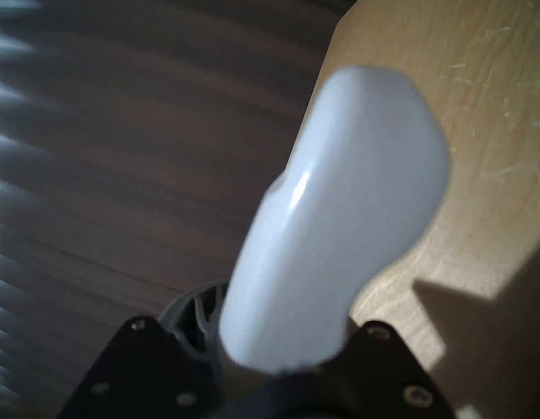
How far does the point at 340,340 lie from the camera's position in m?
0.069

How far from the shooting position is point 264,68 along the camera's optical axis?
1.013 metres

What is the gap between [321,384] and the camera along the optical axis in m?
0.056

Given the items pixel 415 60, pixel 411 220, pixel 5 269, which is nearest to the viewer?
pixel 411 220

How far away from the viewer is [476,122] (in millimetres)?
117

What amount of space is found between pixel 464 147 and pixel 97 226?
4.517 ft

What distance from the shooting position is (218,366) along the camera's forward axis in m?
0.066

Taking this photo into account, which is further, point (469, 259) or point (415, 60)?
point (415, 60)

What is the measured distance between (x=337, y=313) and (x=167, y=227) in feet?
3.996

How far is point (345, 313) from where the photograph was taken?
6.7 centimetres

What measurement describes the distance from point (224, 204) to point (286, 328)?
3.699 feet

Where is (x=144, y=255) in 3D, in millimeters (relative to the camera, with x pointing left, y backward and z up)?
(595, -1206, -220)

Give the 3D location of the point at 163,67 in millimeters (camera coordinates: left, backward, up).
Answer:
(428, -982, 571)

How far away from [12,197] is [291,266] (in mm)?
1647

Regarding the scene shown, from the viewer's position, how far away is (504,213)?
0.093 metres

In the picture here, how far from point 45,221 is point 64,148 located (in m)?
0.385

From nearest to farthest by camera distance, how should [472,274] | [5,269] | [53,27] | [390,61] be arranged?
1. [472,274]
2. [390,61]
3. [53,27]
4. [5,269]

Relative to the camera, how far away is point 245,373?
68mm

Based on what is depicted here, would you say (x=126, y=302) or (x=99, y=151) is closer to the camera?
(x=99, y=151)

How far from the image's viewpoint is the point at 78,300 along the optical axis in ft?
4.041

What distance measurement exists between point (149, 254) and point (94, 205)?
1.114 ft

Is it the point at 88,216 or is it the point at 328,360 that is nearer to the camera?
the point at 328,360

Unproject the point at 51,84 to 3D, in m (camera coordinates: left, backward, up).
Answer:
(0.960, -0.968, 0.546)
